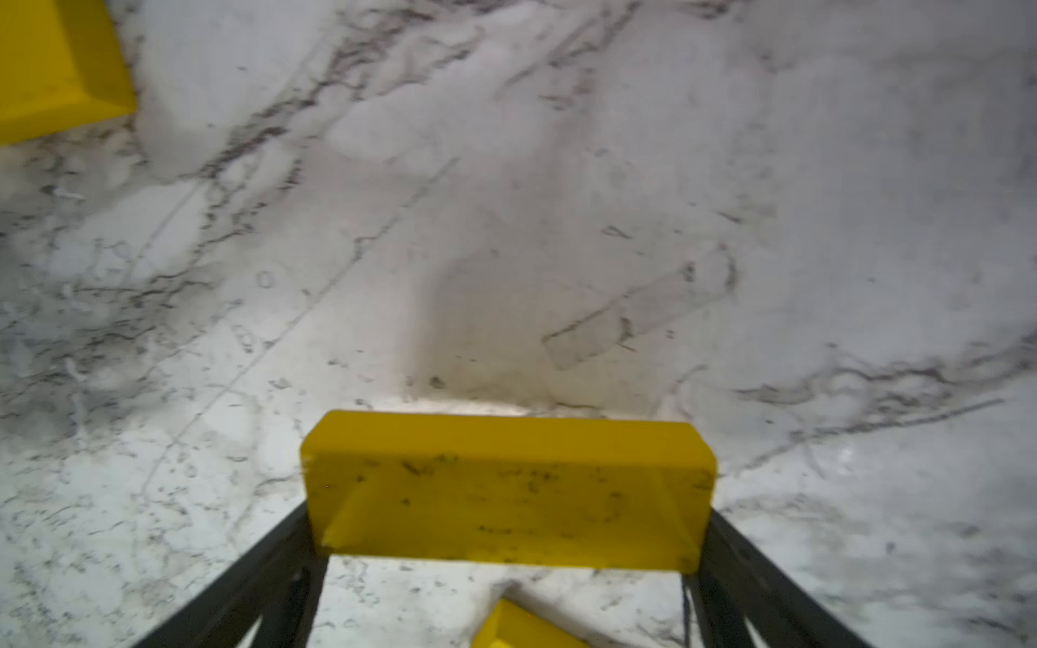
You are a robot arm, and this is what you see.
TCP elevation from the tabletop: 3 cm
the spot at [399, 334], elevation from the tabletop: 0 cm
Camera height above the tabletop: 11 cm
